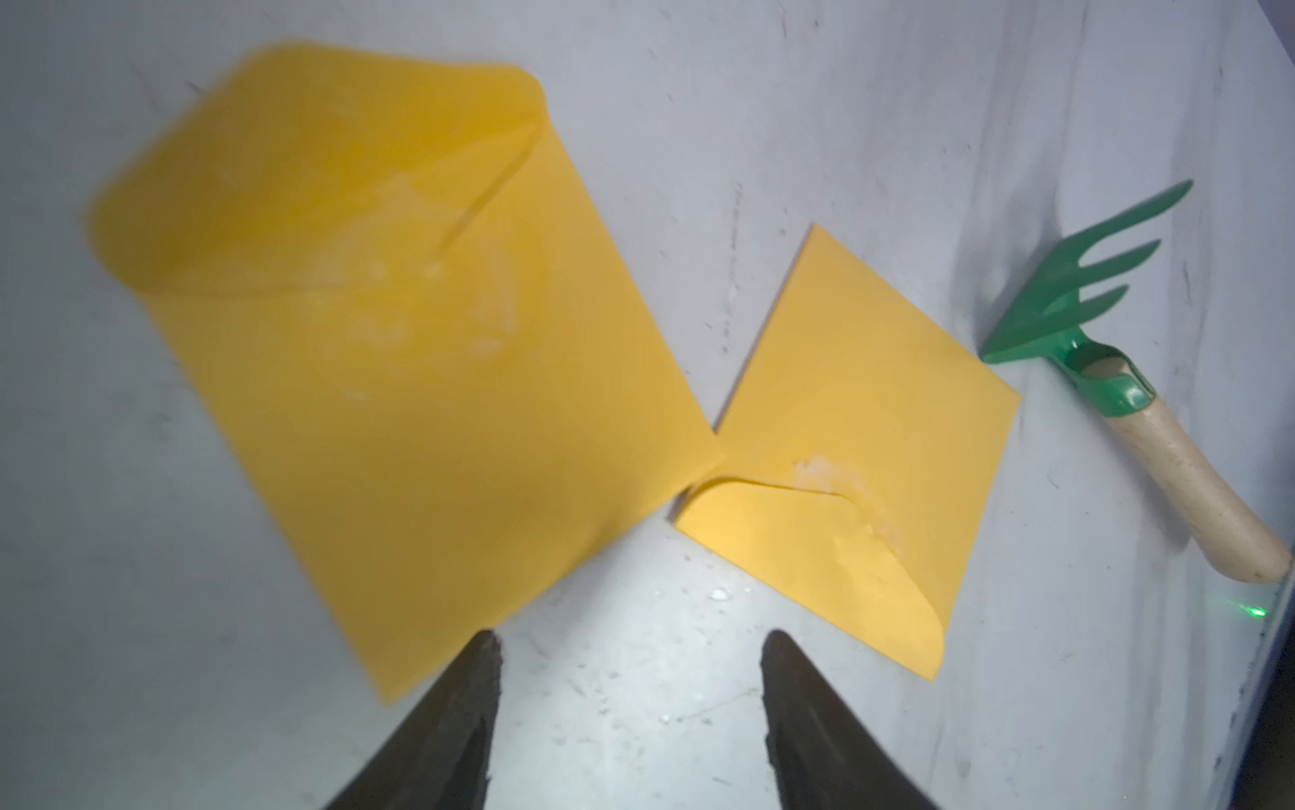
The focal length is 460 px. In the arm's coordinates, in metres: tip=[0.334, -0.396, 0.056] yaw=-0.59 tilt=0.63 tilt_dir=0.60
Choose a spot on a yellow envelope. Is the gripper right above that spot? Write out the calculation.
Yellow envelope: at (357, 243)
Where the gripper would land: (602, 600)
Gap right in the image ~ -0.066 m
Gap up in the image ~ 0.092 m
Image right, in the arm's axes = (cos(yaw), sin(yaw)) = (cos(-0.59), sin(-0.59)) = (0.831, -0.556)
Image up, in the arm's axes = (-sin(yaw), cos(yaw)) = (0.556, 0.831)
Move = gap right * image right + gap up * image up = -0.066 * (0.831, -0.556) + 0.092 * (0.556, 0.831) = (-0.004, 0.113) m
Target = tip + move = (0.334, -0.396) + (-0.004, 0.113) = (0.330, -0.283) m
Length of the move = sqrt((-0.004)**2 + 0.113**2) = 0.113 m
Lined up (within 0.02 m)? 0.113 >= 0.02, so no
